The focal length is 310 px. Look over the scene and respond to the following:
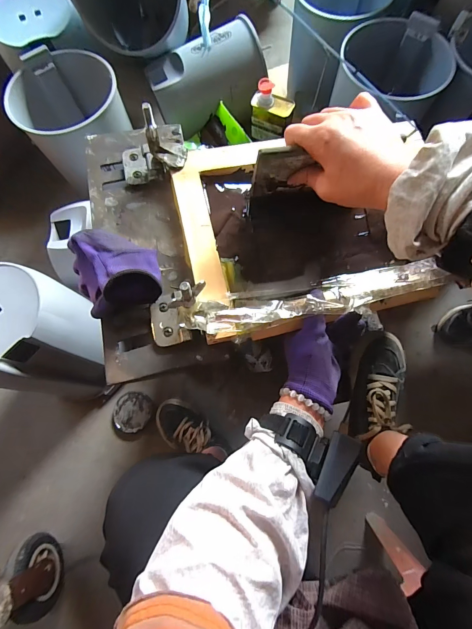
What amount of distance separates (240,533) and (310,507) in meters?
0.079

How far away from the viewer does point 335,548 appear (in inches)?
29.35

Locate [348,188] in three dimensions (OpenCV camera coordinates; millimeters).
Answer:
(108, -121, 297)

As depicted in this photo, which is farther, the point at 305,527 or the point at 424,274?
the point at 424,274

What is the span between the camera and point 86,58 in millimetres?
788

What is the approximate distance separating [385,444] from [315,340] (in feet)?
0.878

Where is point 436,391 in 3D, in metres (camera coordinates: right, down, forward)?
(0.570, 0.220, 0.880)

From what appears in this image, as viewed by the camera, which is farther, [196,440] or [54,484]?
[54,484]

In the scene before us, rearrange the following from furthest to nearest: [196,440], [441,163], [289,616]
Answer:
1. [196,440]
2. [289,616]
3. [441,163]

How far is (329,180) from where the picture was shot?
0.310m

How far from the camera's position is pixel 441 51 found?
0.768 m

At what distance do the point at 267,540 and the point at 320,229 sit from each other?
0.362 m

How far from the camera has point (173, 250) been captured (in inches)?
15.58

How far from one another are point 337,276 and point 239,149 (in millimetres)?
220

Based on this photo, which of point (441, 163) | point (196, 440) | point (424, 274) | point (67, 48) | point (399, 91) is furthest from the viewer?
point (399, 91)

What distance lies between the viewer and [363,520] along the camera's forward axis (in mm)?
746

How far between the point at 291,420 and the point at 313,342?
93mm

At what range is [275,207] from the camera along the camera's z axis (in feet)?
1.352

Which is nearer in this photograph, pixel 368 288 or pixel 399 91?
pixel 368 288

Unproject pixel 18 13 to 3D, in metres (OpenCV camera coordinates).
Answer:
(-0.568, -0.788, 0.808)

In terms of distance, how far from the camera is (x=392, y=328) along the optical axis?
98.1 centimetres

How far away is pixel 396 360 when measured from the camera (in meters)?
0.574

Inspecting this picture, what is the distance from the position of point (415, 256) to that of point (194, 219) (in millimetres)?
246
